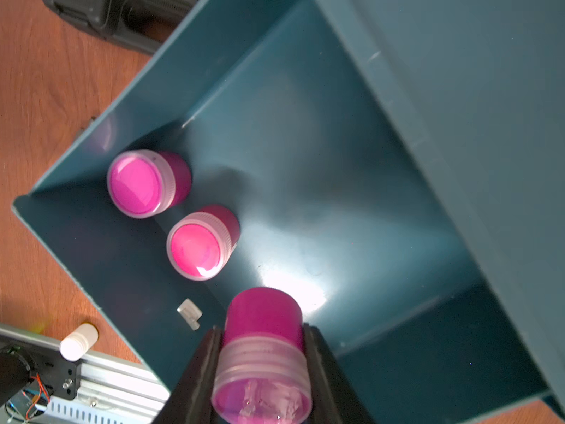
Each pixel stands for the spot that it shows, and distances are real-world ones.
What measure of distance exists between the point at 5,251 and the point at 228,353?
17.58 inches

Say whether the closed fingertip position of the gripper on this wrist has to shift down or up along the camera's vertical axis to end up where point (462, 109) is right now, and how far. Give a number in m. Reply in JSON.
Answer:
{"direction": "up", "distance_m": 0.082}

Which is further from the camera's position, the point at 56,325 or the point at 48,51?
the point at 56,325

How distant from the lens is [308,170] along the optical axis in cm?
18.8

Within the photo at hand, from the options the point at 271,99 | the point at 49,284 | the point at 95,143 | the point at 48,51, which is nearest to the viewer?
the point at 95,143

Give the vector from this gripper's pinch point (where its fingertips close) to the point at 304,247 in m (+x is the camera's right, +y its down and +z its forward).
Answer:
(0.025, -0.022, 0.112)

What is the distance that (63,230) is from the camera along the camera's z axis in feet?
0.497

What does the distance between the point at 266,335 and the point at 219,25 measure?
13.7 cm

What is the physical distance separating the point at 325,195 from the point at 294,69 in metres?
0.090

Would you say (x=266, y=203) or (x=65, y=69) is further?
(x=65, y=69)

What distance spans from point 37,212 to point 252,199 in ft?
0.475

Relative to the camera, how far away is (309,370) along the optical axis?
0.271 ft

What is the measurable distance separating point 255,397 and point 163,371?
0.134 metres

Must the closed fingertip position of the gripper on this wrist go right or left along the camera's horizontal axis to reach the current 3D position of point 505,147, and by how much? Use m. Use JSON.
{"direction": "right", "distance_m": 0.082}

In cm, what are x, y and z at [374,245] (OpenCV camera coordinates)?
(7.5, 2.6, 20.4)

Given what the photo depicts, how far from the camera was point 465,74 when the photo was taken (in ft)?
0.269

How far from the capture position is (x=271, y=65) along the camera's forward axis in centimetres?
17.2

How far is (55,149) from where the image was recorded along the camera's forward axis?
0.284 metres

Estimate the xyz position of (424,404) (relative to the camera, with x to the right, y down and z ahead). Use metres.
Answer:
(0.101, 0.128, 0.180)

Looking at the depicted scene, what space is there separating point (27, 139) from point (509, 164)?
459 mm

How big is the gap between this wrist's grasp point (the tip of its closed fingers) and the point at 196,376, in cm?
3.3

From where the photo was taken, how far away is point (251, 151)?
18.9 centimetres

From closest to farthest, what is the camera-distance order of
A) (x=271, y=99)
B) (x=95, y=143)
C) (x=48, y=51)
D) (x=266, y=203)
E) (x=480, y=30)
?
1. (x=480, y=30)
2. (x=95, y=143)
3. (x=271, y=99)
4. (x=266, y=203)
5. (x=48, y=51)

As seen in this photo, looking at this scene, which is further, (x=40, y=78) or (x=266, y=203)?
(x=40, y=78)

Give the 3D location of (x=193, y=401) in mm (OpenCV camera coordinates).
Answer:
(-23, 46, 61)

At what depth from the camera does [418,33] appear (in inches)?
3.13

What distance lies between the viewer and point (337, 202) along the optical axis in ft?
0.634
